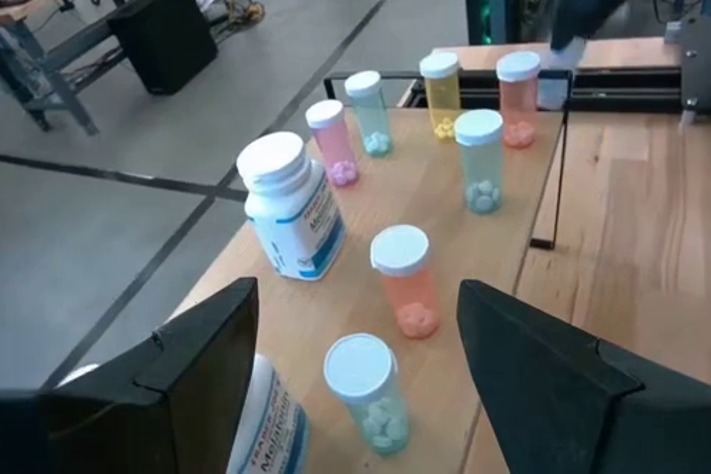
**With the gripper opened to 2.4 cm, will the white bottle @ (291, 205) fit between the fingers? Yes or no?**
no

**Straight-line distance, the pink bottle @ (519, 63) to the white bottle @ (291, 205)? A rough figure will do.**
18 cm

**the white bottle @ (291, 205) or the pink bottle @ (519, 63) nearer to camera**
the white bottle

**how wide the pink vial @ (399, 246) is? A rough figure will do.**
2 cm

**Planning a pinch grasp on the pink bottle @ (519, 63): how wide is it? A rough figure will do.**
2 cm

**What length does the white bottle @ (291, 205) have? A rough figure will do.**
9 cm

